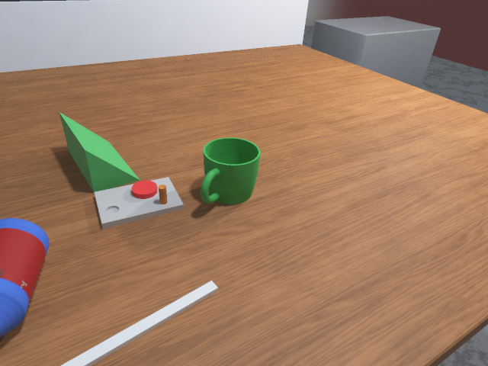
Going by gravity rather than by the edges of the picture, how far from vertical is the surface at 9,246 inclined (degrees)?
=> 65 degrees
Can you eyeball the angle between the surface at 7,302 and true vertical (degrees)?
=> 25 degrees
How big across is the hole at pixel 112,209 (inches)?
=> 0.6 in
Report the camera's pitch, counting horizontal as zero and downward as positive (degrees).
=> 34 degrees
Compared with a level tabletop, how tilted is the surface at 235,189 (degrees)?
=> 84 degrees
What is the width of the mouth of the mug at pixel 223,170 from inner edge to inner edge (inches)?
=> 2.8 in
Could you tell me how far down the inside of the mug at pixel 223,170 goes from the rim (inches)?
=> 2.5 in
